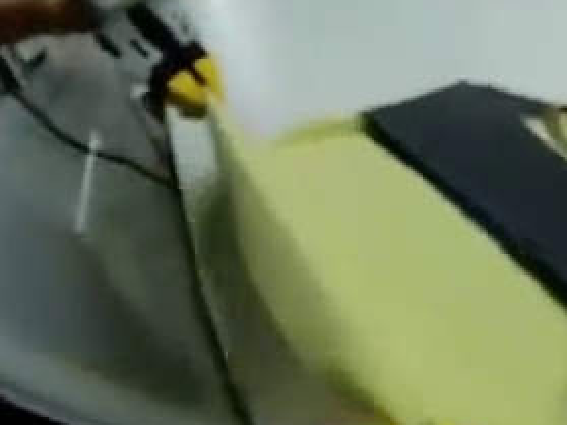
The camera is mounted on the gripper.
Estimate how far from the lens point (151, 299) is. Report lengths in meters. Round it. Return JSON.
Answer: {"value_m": 0.26}
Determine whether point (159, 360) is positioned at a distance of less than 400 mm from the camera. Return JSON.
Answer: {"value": true}
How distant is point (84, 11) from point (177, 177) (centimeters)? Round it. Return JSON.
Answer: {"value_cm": 19}
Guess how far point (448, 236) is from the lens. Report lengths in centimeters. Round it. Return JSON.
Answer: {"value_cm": 28}
